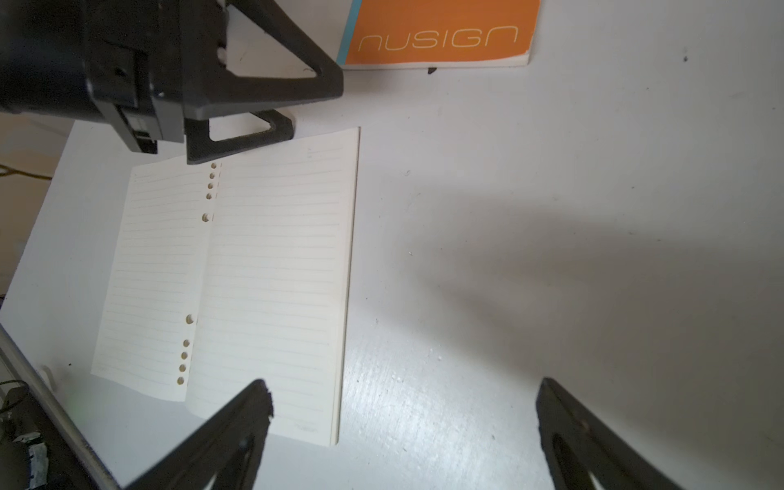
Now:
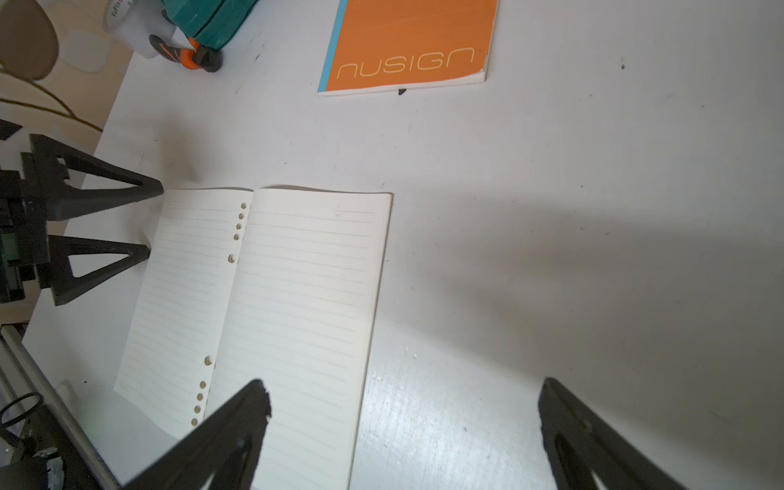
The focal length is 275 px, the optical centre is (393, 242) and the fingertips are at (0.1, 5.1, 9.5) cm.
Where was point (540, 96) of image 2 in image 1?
[590, 86]
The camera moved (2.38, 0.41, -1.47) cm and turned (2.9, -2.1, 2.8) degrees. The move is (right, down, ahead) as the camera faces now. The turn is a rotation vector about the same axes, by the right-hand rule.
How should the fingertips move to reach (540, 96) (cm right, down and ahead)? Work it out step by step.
Same point in image 1: (590, 86)
Lens distortion: small
Corrected for the turn = (590, 86) rotated by (-2.9, 2.1, -2.8) degrees = (592, 91)
Disparity in x = 592 - 540 = 52 px
Pixels from centre = 592 - 393 = 199 px
Depth = (focal length * move right - pixels from centre * move ahead) / disparity = (275 * 2.38 - 199 * (-1.47)) / 52 = (654.5 - (-292.53)) / 52 = 947.03 / 52 = 18.2 cm
Right of the camera: about 9.8 cm
Down from the camera: about -9.0 cm
From the fingertips = (right, down, depth) - fingertips = (9.8, -9.0, 18.2) - (0.1, 5.1, 9.5) = (9.7, -14.1, 8.7) cm
Between the fingers? no
